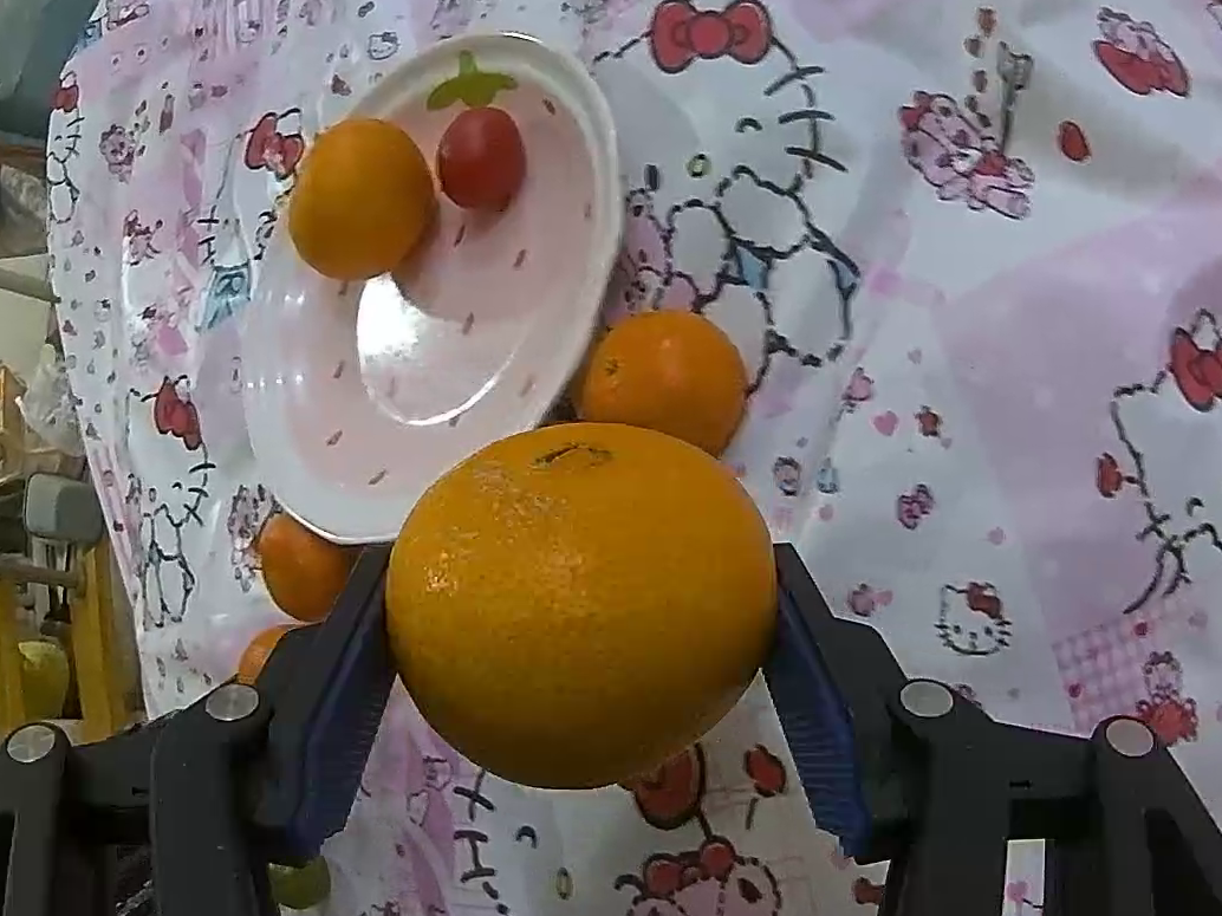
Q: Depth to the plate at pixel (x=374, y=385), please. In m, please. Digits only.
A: 0.286
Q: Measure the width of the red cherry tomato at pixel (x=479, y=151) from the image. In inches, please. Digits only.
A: 1.3
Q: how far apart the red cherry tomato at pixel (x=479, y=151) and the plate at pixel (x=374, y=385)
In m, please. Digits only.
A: 0.103
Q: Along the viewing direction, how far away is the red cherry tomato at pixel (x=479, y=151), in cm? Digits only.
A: 25.0
